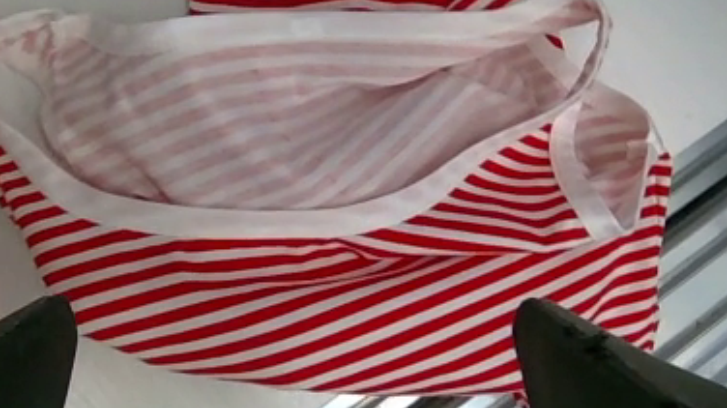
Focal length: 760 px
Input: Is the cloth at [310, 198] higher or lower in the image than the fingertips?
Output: Higher.
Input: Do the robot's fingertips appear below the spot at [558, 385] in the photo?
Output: No.
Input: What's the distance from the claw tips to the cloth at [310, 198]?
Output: About 153 millimeters.
